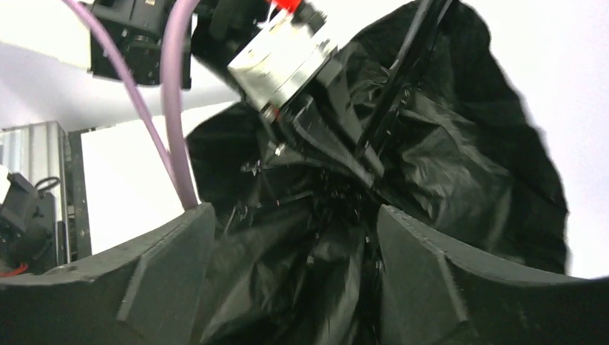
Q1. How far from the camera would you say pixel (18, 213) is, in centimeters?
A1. Its depth is about 40.8 centimeters.

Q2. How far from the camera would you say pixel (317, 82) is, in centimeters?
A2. Its depth is about 23.8 centimeters.

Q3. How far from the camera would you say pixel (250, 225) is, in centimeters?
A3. Its depth is about 37.6 centimeters.

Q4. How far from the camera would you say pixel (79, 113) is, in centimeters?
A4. Its depth is about 67.1 centimeters.

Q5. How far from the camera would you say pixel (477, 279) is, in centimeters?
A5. Its depth is about 6.9 centimeters.

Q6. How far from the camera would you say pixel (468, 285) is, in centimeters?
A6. Its depth is about 7.2 centimeters.

